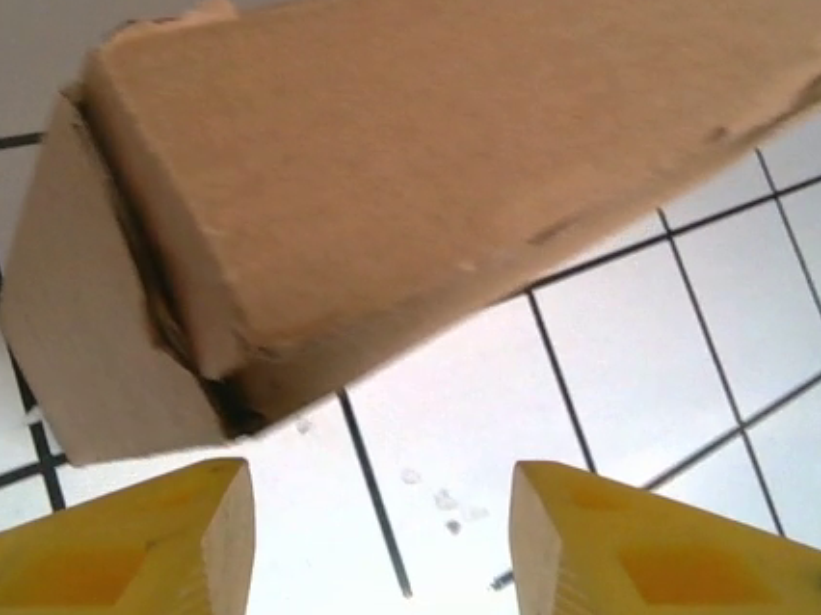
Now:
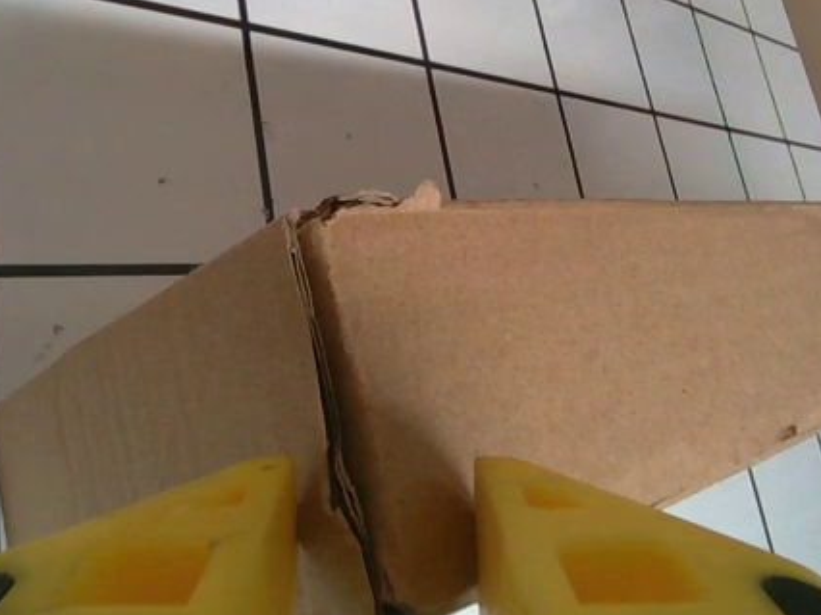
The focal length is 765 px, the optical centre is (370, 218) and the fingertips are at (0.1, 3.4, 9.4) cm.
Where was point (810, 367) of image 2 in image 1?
[738, 72]
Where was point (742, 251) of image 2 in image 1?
out of view
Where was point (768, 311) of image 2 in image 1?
[676, 28]
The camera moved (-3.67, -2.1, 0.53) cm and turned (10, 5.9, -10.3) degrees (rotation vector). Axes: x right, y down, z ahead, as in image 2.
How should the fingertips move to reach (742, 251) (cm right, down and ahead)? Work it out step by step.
In image 1: out of view, so can't triangulate
Estimated depth ≈ 16.7 cm
Right of the camera = (x - centre x) · depth / focal length = (742 - 370) · 16.7 / 765 = 8.1 cm
Down from the camera = (y - centre y) · depth / focal length = (251 - 218) · 16.7 / 765 = 0.7 cm
From the fingertips = (right, down, depth) - fingertips = (8.1, 0.7, 16.7) - (0.1, 3.4, 9.4) = (8.0, -2.7, 7.3) cm
Would closing now pinch that exact spot? no
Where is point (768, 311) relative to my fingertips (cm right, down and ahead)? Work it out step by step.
In image 1: (676, 28)
Lens distortion: small
Without the rotation = (676, 28) rotated by (-10, -5.9, 10.3) degrees = (598, 216)
Parallax in x = 598 - 768 = -170 px
Pixels from centre = 598 - 370 = 228 px
Depth = (focal length · move right - pixels from centre · move ahead) / parallax = (765 · (-3.67) - 228 · 0.53) / (-170) = (-2807.55 - 120.84) / (-170) = -2928.39 / (-170) = 17.2 cm
Right of the camera = (x - centre x) · depth / focal length = (768 - 370) · 17.2 / 765 = 8.9 cm
Down from the camera = (y - centre y) · depth / focal length = (311 - 218) · 17.2 / 765 = 2.1 cm
From the fingertips = (right, down, depth) - fingertips = (8.9, 2.1, 17.2) - (0.1, 3.4, 9.4) = (8.8, -1.3, 7.8) cm
Would closing now pinch that exact spot? no
